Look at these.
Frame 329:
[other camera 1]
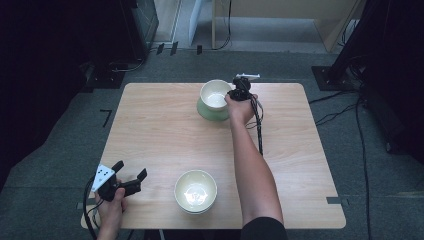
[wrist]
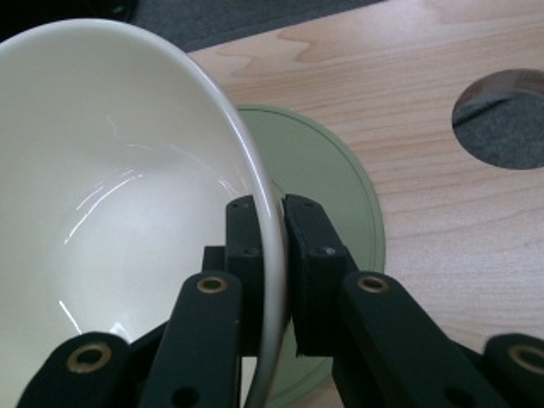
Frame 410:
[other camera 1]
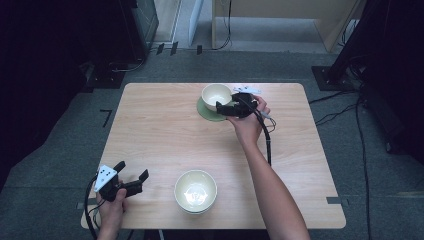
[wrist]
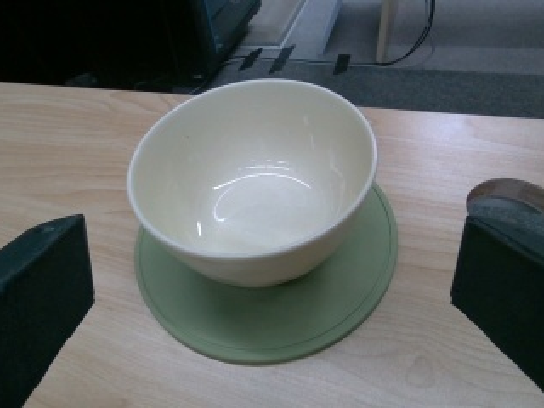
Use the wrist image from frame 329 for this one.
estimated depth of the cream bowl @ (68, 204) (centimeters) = 16
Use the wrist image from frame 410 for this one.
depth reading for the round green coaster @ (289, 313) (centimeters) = 19
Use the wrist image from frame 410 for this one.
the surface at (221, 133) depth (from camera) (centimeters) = 23
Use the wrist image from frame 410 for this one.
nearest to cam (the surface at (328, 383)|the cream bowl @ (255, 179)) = surface at (328, 383)
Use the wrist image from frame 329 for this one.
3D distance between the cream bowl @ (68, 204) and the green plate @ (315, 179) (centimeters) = 12
